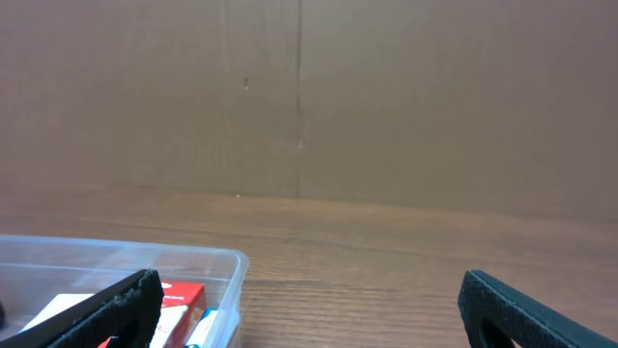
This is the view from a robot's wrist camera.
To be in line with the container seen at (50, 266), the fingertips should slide 27.0 cm to the left.
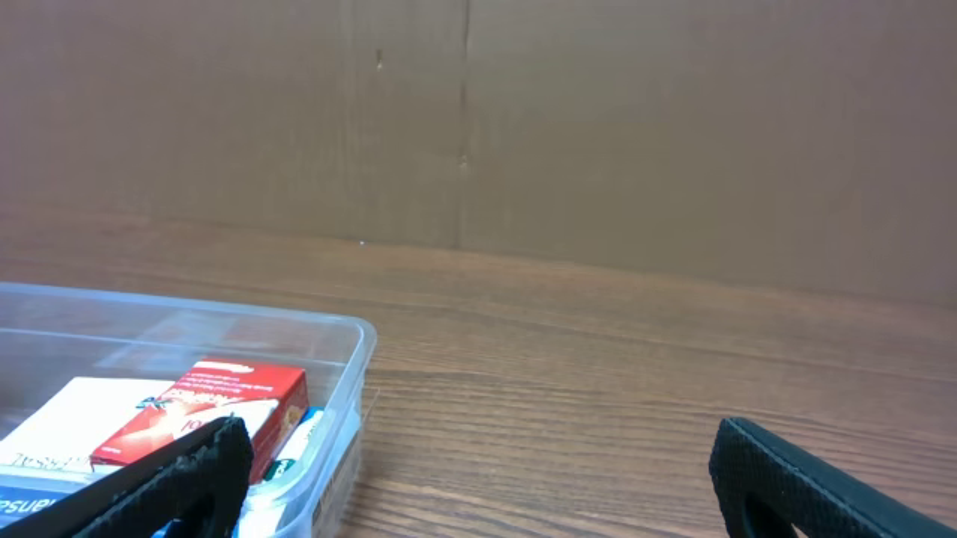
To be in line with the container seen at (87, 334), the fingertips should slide 25.4 cm to the left.
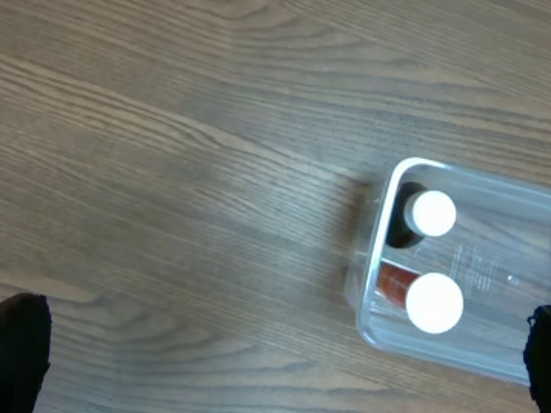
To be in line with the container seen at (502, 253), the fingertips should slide 19.3 cm to the right.
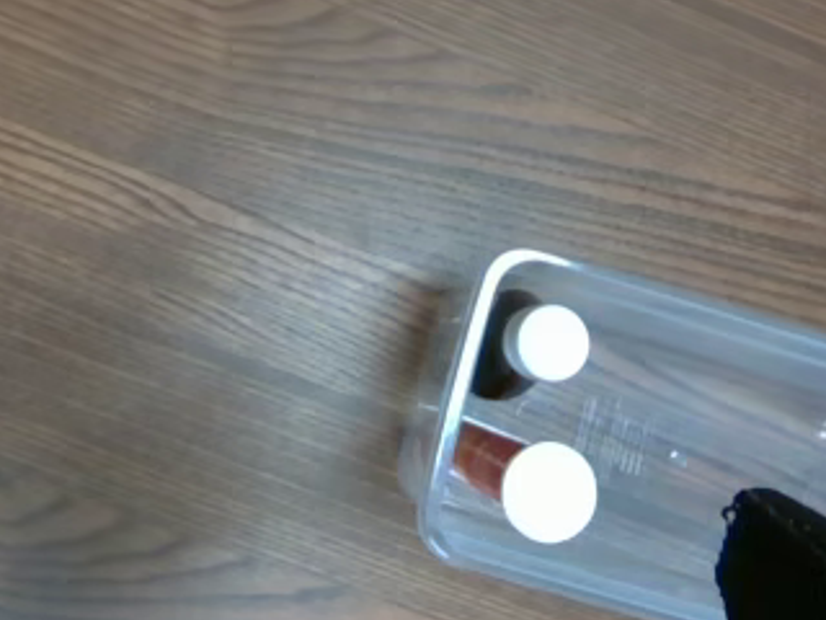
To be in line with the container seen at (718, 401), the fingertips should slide 21.8 cm to the right.
